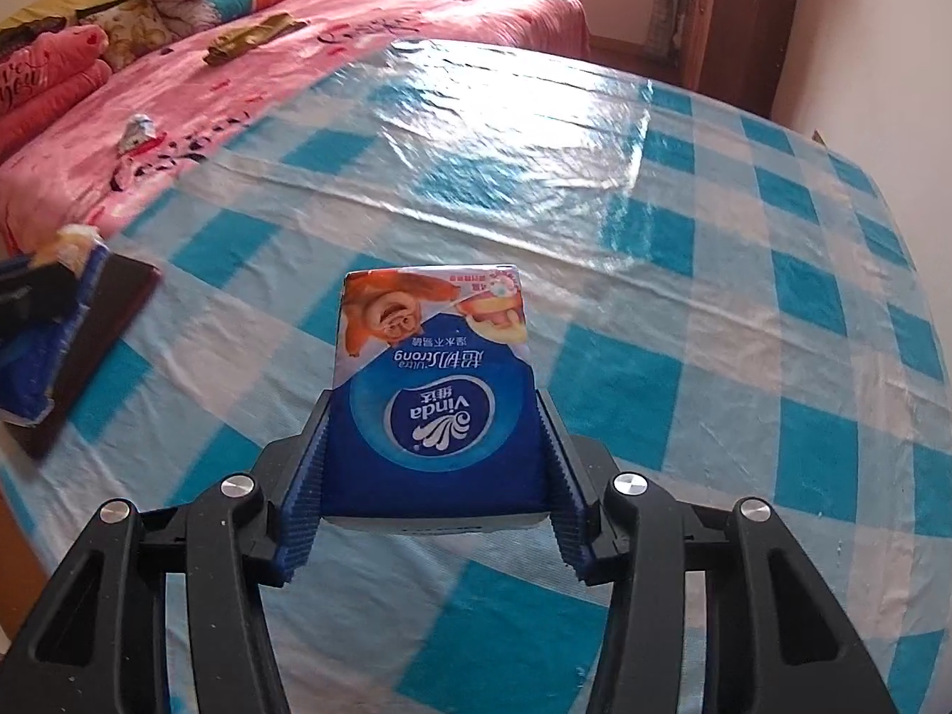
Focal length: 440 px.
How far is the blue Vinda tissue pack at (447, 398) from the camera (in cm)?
10.8
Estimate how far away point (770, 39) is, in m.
1.000
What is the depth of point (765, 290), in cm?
19.9
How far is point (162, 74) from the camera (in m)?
1.056
